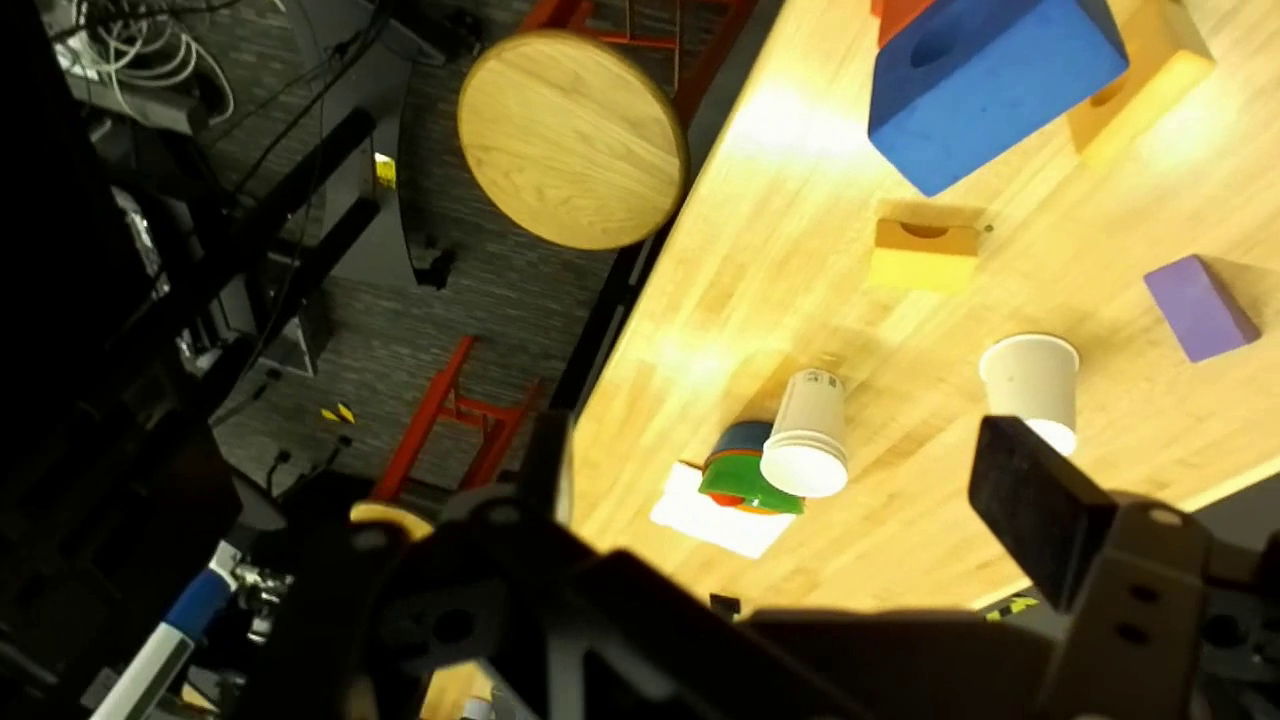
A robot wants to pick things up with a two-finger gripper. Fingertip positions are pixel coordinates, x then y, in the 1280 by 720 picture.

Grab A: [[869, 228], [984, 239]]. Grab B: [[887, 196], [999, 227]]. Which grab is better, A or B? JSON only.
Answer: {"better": "A", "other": "slips"}

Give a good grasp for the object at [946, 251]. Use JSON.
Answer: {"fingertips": [[868, 232], [981, 249]]}

